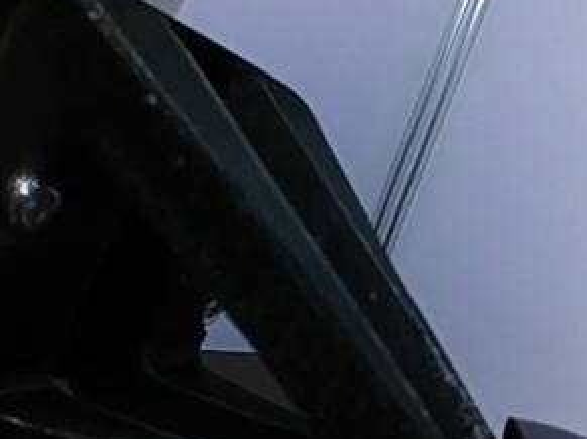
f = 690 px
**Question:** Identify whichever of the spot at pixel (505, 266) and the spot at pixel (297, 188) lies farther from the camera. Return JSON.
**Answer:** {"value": "spot at pixel (505, 266)"}

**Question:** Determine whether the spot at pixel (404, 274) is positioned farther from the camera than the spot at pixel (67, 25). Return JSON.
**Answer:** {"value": true}

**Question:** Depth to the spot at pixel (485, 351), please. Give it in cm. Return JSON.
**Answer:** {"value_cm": 78.7}

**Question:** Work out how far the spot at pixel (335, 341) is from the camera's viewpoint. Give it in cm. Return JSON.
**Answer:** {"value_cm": 6.7}

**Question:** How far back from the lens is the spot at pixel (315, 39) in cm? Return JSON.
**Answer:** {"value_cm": 81.8}

